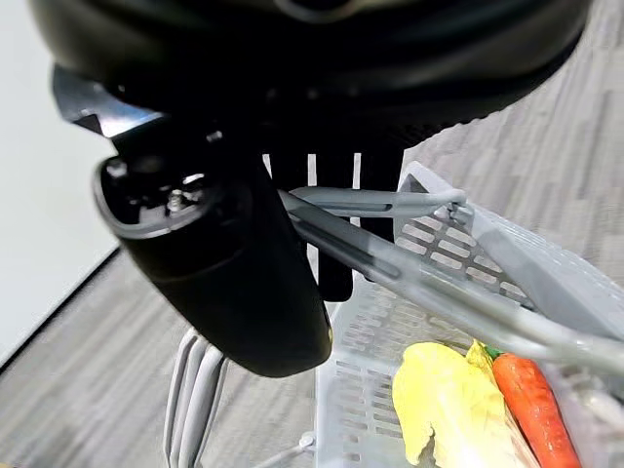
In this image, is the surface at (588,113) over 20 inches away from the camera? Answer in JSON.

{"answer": true}

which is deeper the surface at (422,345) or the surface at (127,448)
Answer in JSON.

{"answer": "surface at (127,448)"}

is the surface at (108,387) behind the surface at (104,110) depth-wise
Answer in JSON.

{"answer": true}

